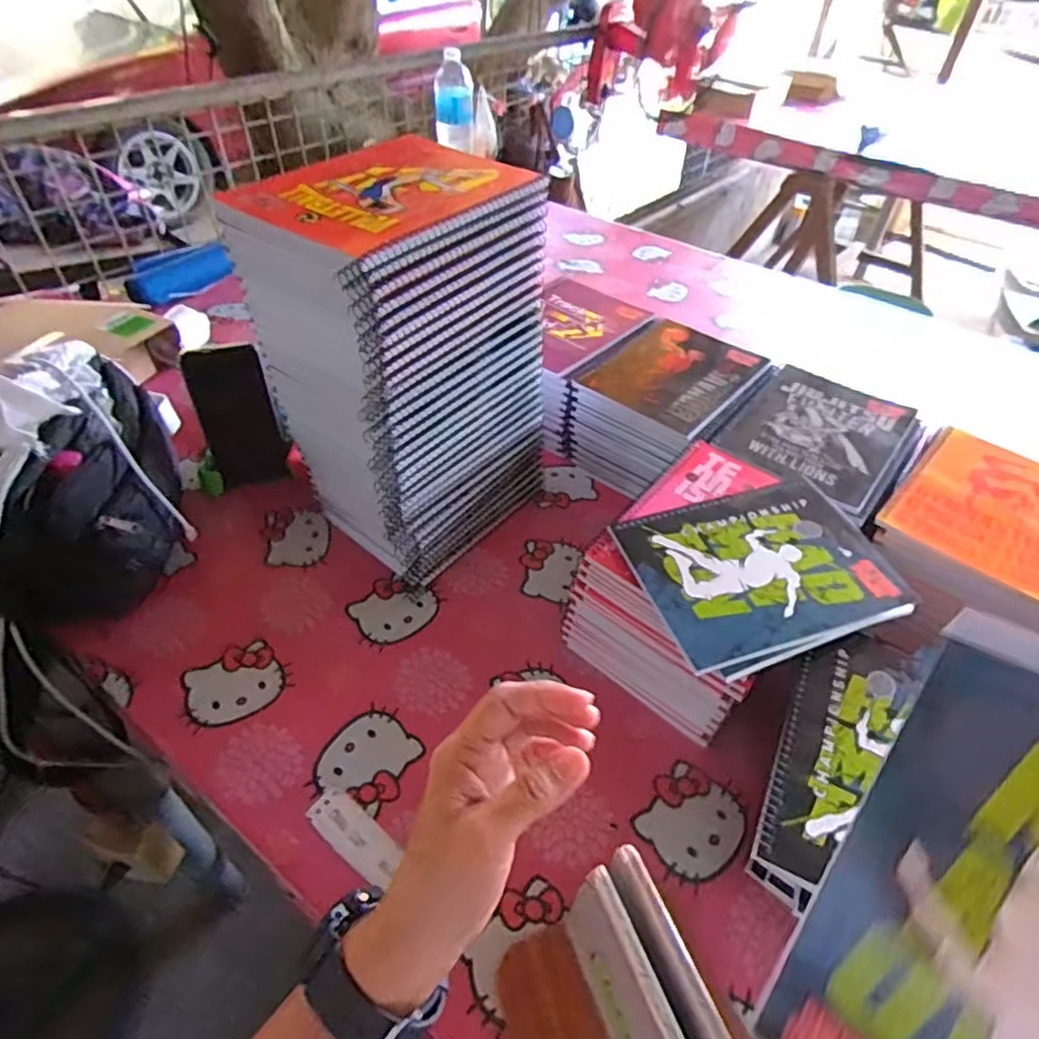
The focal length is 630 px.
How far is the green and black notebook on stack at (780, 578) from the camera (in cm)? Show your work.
Opposite edges: (610, 533), (914, 608)
Real size ≈ 25.4 cm
Size in pixels = √((914 − 610)² + (608 − 533)²) = 313 px
Depth = focal length × real size ÷ size in pixels = 630 × 25.4 ÷ 313 = 51.1 cm
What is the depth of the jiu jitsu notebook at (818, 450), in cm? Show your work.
Opposite edges: (751, 394), (895, 471)
Real size ≈ 16.9 cm
Size in pixels = √((895 − 751)² + (471 − 394)²) = 163 px
Depth = focal length × real size ÷ size in pixels = 630 × 16.9 ÷ 163 = 65.3 cm
